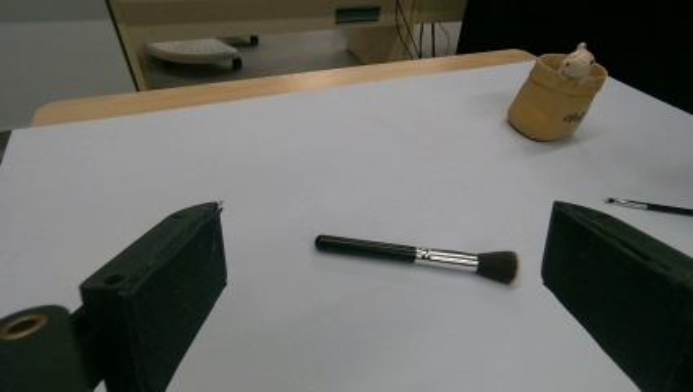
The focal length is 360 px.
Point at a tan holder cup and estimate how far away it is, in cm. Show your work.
Position in the image: (546, 110)
Opposite edges: (527, 80), (586, 114)
Apparent size = √((586 − 527)² + (114 − 80)²) = 68 px
True size ≈ 7.5 cm
Depth = focal length × true size ÷ apparent size = 360 × 7.5 ÷ 68 = 39.7 cm
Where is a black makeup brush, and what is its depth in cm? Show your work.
Position in the image: (494, 265)
Opposite edges: (326, 251), (517, 268)
Apparent size = √((517 − 326)² + (268 − 251)²) = 192 px
True size ≈ 13.7 cm
Depth = focal length × true size ÷ apparent size = 360 × 13.7 ÷ 192 = 25.7 cm
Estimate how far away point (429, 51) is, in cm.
170.4
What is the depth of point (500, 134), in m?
0.413
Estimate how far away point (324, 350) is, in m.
0.209
